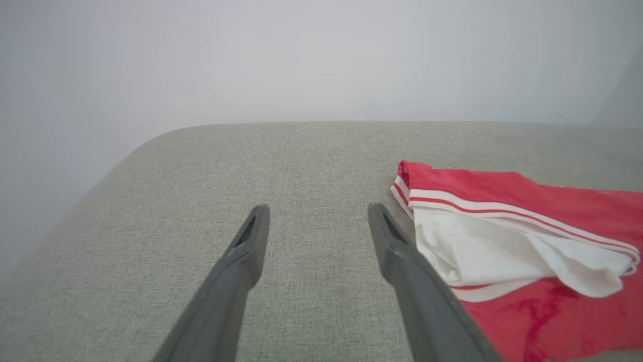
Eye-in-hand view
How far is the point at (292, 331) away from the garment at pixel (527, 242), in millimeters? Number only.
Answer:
167
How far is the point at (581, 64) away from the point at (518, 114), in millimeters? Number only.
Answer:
164
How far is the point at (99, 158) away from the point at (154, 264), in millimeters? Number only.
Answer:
651
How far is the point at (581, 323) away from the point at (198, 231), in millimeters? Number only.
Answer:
290
